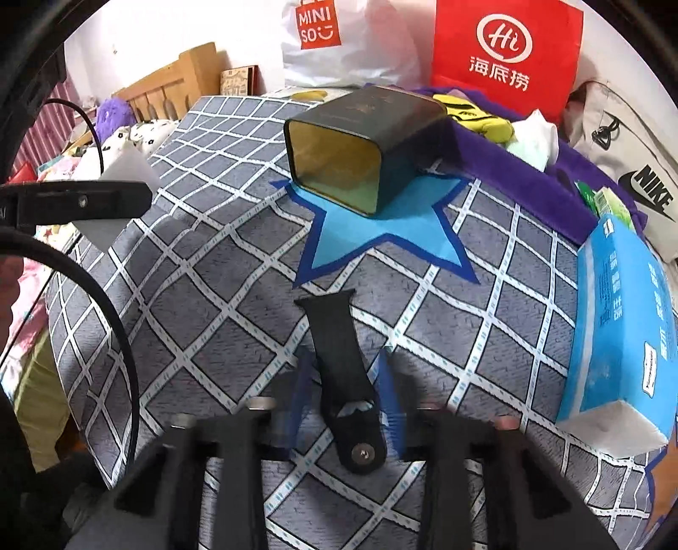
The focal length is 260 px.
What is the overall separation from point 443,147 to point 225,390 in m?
0.257

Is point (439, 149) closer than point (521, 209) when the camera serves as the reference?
No

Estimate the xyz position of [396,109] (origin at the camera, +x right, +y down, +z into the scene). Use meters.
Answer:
(0.038, -0.129, 0.153)

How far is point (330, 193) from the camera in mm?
185

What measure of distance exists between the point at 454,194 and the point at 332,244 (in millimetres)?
113

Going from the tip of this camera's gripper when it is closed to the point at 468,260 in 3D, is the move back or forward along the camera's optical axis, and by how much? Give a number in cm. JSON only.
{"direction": "forward", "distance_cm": 2.8}

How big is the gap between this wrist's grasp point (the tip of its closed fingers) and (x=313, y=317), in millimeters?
28

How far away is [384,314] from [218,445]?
0.325 ft

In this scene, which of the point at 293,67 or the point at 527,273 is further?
the point at 293,67

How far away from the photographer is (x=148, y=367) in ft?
0.363

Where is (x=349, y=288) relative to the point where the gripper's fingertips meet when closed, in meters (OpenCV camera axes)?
(0.002, -0.036, 0.015)

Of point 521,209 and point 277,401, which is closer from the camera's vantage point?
point 277,401

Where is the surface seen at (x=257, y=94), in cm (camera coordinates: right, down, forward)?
(-28.3, -62.4, 63.7)

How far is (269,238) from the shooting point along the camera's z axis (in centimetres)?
16.6

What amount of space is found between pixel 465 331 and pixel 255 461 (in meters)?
0.118

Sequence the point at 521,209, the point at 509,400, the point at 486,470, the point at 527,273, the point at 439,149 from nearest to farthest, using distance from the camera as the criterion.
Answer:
the point at 486,470
the point at 509,400
the point at 527,273
the point at 521,209
the point at 439,149

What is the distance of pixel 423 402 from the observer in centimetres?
8.0

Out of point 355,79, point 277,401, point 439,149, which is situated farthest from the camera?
point 355,79

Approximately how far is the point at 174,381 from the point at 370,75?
456 mm

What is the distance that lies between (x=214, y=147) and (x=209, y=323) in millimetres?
233

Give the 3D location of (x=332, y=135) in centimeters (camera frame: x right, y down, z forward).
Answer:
(-0.8, -9.3, 14.0)

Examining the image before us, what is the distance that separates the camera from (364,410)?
10.9cm

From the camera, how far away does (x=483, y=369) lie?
0.116m

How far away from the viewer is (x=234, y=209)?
183 mm

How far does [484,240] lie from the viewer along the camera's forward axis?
165 millimetres

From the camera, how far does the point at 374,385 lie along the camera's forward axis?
11.5 centimetres

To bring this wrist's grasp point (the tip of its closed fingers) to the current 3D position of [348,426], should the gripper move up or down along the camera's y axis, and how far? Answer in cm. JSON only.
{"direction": "down", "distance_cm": 2.6}
